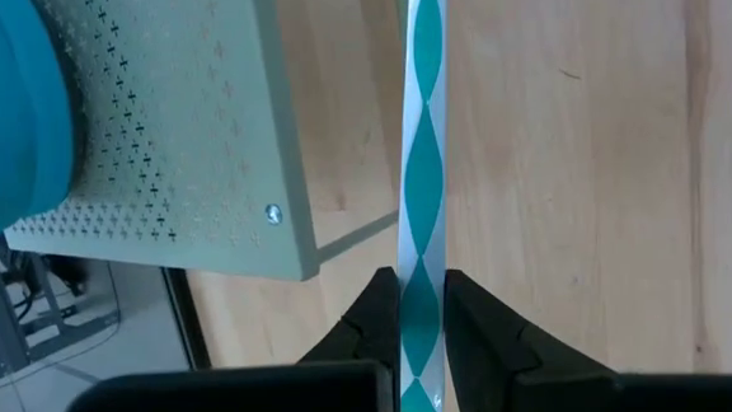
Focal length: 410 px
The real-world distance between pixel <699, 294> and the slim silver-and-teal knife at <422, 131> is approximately 0.236 m.
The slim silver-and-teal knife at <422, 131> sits 0.097 m from the camera.
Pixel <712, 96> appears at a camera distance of 0.205 m.
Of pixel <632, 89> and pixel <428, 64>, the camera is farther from pixel <632, 89>.
